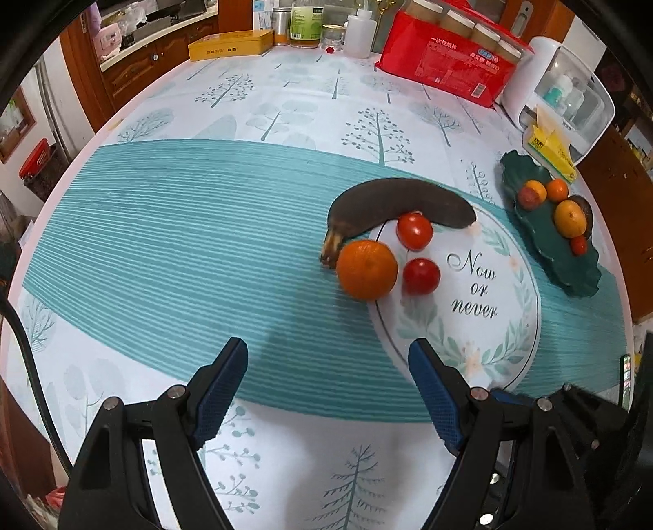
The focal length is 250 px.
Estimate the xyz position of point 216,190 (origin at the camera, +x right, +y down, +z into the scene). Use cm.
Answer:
(-9.6, -7.6, 19.8)

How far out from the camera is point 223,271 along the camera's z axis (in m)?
0.170

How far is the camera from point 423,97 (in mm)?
334

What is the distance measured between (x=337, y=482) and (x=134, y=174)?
1.096 feet

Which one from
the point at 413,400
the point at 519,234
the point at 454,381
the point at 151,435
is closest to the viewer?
the point at 151,435

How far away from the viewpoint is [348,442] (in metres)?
0.134

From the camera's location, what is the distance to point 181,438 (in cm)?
5.1

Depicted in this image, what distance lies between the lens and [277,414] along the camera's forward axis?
0.450ft

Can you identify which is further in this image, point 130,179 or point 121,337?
point 130,179

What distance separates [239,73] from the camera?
307 millimetres

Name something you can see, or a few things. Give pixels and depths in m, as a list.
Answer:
- orange (367,269): 0.148 m

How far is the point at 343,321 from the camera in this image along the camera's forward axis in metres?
0.166

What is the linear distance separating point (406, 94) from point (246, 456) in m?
0.501

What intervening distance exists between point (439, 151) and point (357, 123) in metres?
0.108

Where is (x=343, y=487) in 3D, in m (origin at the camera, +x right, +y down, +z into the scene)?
(0.012, 0.137, 0.120)

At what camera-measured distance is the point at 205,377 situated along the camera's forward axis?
8.1 centimetres

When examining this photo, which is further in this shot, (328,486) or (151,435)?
(328,486)

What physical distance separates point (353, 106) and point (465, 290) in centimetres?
27.0
